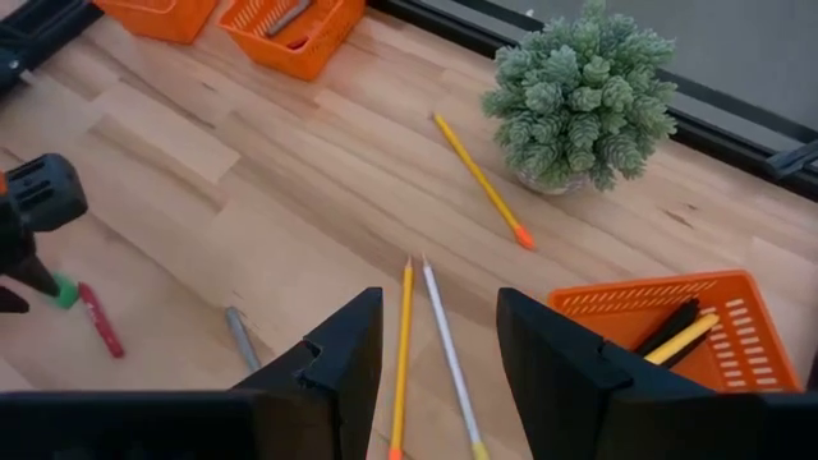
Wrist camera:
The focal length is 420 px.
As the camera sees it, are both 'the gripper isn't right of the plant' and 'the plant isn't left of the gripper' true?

Yes.

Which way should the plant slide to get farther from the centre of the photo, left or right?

Right.

